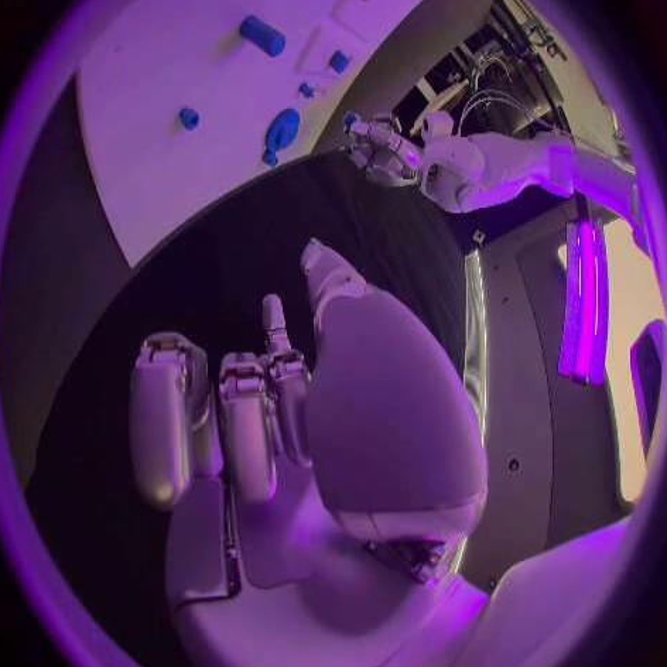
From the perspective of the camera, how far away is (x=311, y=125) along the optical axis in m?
0.268

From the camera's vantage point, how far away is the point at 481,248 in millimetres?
2059

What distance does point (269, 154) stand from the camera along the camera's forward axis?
0.237 m

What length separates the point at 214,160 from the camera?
0.166m

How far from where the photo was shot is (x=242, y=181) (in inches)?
9.89

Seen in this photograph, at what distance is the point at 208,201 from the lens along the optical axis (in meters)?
0.214

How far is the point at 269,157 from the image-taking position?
0.240 metres

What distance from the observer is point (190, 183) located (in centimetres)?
15.8
